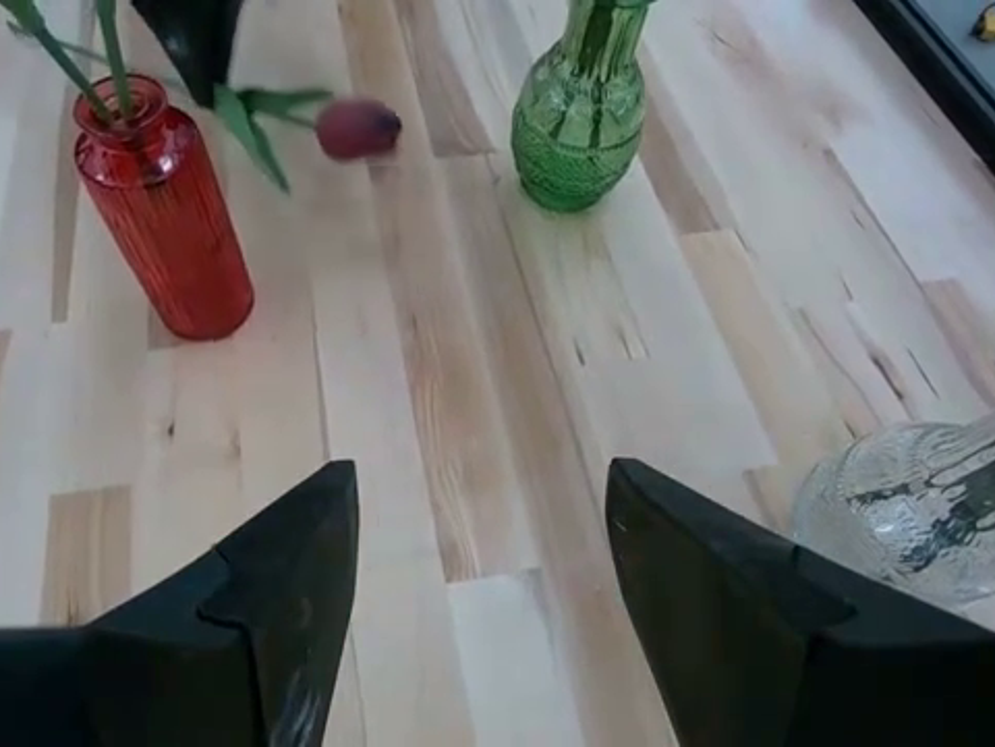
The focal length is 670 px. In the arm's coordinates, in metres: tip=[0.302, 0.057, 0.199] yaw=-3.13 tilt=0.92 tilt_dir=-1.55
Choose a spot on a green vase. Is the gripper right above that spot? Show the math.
Green vase: at (575, 135)
Going straight down, the gripper lands at: (454, 676)
Offset right in the image ~ 0.068 m
Offset up in the image ~ 0.254 m
Image right, in the arm's axes = (cos(yaw), sin(yaw)) = (cos(-3.13), sin(-3.13)) = (-1.000, -0.012)
Image up, in the arm's axes = (-sin(yaw), cos(yaw)) = (0.012, -1.000)
Move = offset right * image right + offset up * image up = 0.068 * (-1.000, -0.012) + 0.254 * (0.012, -1.000) = (-0.065, -0.255) m
Goal = tip + move = (0.302, 0.057) + (-0.065, -0.255) = (0.237, -0.198) m
Distance to move = sqrt((-0.065)**2 + (-0.255)**2) = 0.263 m
Lined up (within 0.02 m)? 0.263 >= 0.02, so no
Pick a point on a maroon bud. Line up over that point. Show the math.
Maroon bud: at (359, 125)
Going straight down, the gripper lands at: (454, 676)
Offset right in the image ~ -0.053 m
Offset up in the image ~ 0.317 m
Image right, in the arm's axes = (cos(yaw), sin(yaw)) = (cos(-3.13), sin(-3.13)) = (-1.000, -0.012)
Image up, in the arm's axes = (-sin(yaw), cos(yaw)) = (0.012, -1.000)
Move = offset right * image right + offset up * image up = -0.053 * (-1.000, -0.012) + 0.317 * (0.012, -1.000) = (0.057, -0.316) m
Goal = tip + move = (0.302, 0.057) + (0.057, -0.316) = (0.359, -0.259) m
Distance to move = sqrt(0.057**2 + (-0.316)**2) = 0.321 m
Lined up before moving (within 0.02 m)? 0.321 >= 0.02, so no
